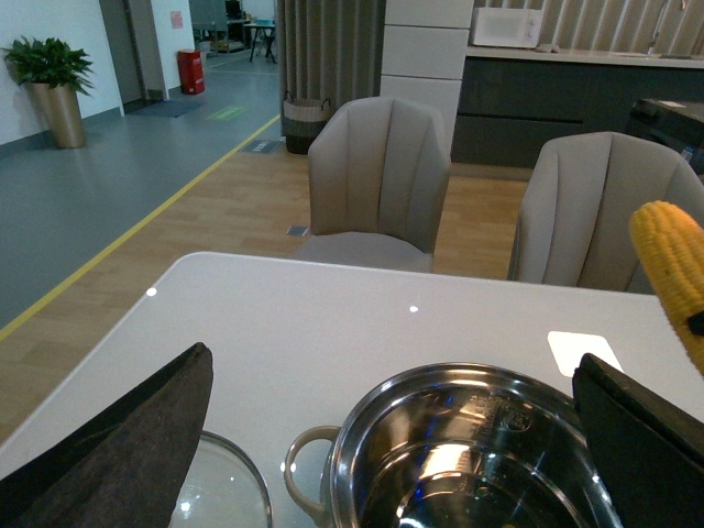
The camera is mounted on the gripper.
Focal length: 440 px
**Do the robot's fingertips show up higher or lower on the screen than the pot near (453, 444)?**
higher

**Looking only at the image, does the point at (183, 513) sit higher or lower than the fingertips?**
lower

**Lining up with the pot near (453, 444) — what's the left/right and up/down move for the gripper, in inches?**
right 3.4, down 10.7

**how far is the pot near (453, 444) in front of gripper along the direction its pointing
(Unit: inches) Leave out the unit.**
7.5

